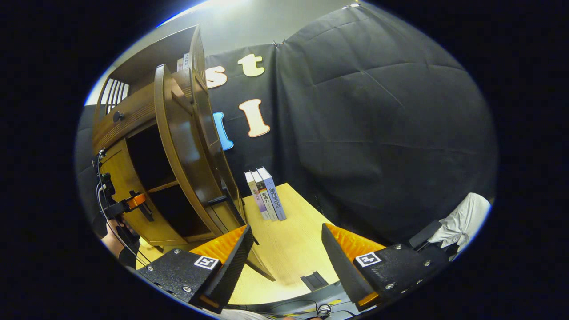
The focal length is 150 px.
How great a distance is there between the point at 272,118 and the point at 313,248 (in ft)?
3.246

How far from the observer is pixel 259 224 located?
572 millimetres

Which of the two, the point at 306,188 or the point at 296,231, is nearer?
the point at 296,231

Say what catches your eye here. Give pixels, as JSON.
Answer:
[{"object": "black cloth wall", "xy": [378, 133]}]

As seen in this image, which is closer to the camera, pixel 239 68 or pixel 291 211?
pixel 291 211

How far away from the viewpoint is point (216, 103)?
0.899 meters

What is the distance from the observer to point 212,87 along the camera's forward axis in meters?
0.858

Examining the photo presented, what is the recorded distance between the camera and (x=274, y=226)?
54.5 centimetres

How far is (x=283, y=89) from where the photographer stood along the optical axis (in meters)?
0.943

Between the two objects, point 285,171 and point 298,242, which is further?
point 285,171

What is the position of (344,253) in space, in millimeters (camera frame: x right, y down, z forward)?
(42, 74, 76)

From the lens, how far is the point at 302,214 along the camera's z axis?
0.579 metres

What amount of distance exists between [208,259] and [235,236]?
0.053 m

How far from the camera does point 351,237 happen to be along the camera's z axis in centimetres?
9.8

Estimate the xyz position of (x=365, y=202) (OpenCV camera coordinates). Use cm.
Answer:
(37.9, 21.0, 57.9)

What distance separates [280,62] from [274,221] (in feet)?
4.120

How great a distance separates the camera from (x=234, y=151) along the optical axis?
100.1 centimetres

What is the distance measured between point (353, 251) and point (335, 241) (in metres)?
0.021
